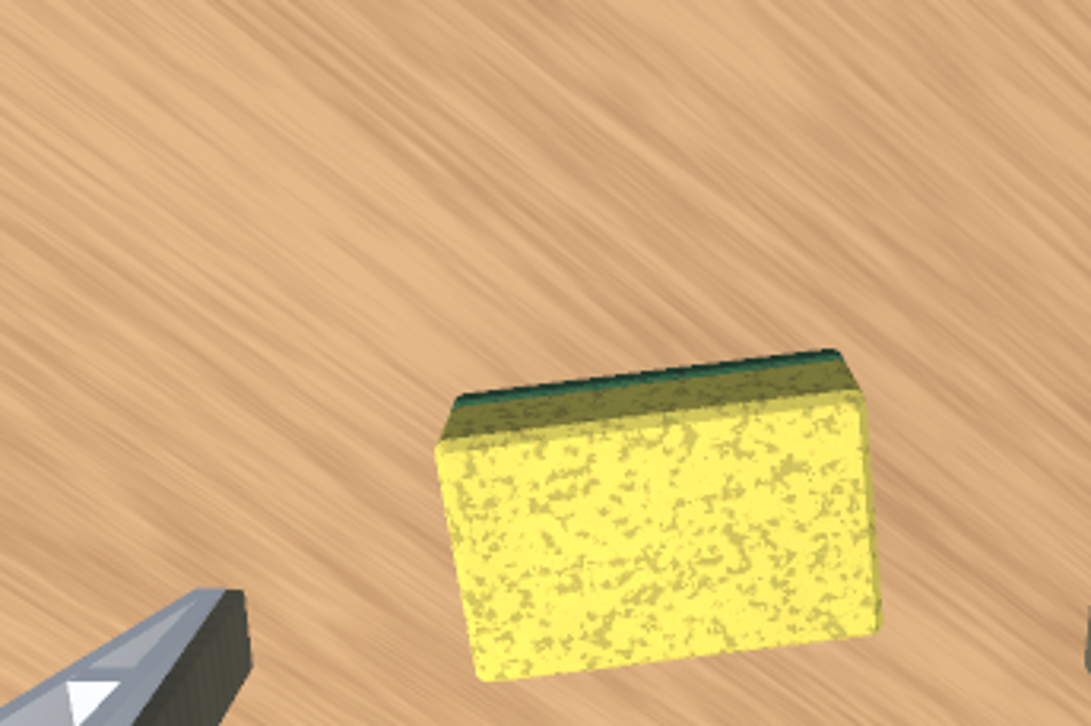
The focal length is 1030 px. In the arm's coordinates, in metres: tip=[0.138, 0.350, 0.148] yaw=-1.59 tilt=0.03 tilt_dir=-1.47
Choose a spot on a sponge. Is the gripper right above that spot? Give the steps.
Sponge: pixel (661, 515)
Spot straight below the gripper: (649, 299)
Offset right in the image ≈ 0.002 m
Offset up in the image ≈ -0.037 m
Image right, in the arm's axes = (cos(yaw), sin(yaw)) = (cos(-1.59), sin(-1.59)) = (-0.019, -1.000)
Image up, in the arm's axes = (-sin(yaw), cos(yaw)) = (1.000, -0.019)
Move = offset right * image right + offset up * image up = 0.002 * (-0.019, -1.000) + (-0.037) * (1.000, -0.019) = (-0.037, -0.001) m
Target = tip + move = (0.138, 0.350) + (-0.037, -0.001) = (0.101, 0.349) m
Length of the move = sqrt((-0.037)^2 + (-0.001)^2) = 0.037 m
Lined up (within 0.02 m)? 0.037 >= 0.02, so no
